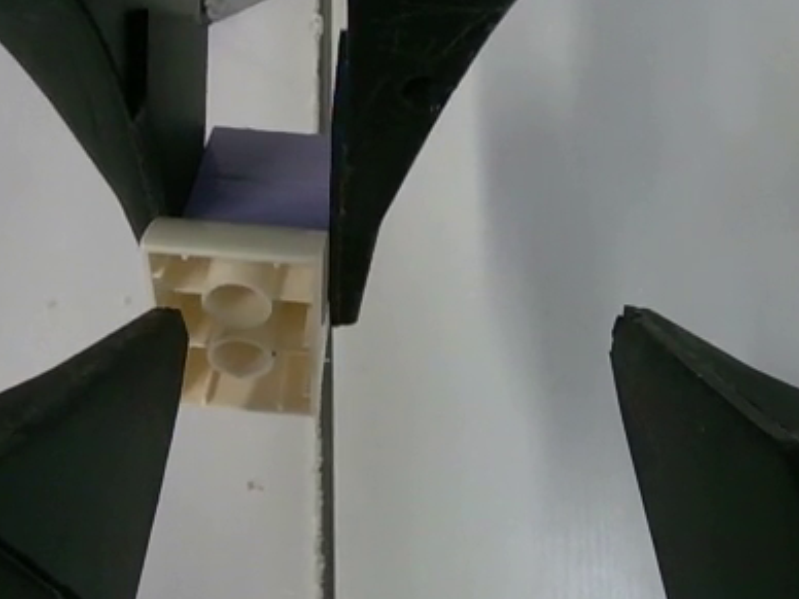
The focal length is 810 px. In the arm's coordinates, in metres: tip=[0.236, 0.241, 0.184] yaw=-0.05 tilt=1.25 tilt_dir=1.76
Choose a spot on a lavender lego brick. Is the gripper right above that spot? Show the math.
Lavender lego brick: pixel (260, 175)
Where the gripper would land: (700, 406)
Gap right in the picture ≈ -0.036 m
Gap up in the picture ≈ 0.039 m
Picture right, in the arm's axes = (cos(yaw), sin(yaw)) = (cos(-0.05), sin(-0.05)) = (0.999, -0.050)
Picture up, in the arm's axes = (-sin(yaw), cos(yaw)) = (0.050, 0.999)
Move = gap right · picture right + gap up · picture up = -0.036 · (0.999, -0.050) + 0.039 · (0.050, 0.999) = (-0.034, 0.041) m
New position = tip + move = (0.236, 0.241) + (-0.034, 0.041) = (0.202, 0.282) m
Length of the move = √((-0.034)² + 0.041²) = 0.053 m
Lined up (within 0.02 m)? 0.053 ≥ 0.02, so no
